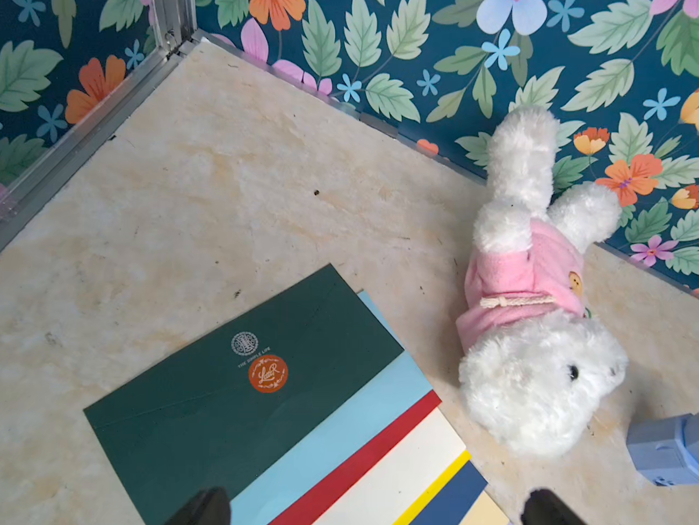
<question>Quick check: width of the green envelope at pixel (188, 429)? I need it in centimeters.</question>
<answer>11.0 centimeters</answer>
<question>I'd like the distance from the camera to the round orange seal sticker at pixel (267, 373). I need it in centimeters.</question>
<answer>30.0 centimeters</answer>
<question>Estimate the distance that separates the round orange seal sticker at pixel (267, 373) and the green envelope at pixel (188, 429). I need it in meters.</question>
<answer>0.066 meters</answer>
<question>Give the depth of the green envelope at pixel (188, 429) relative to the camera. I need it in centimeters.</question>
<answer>26.5 centimeters</answer>
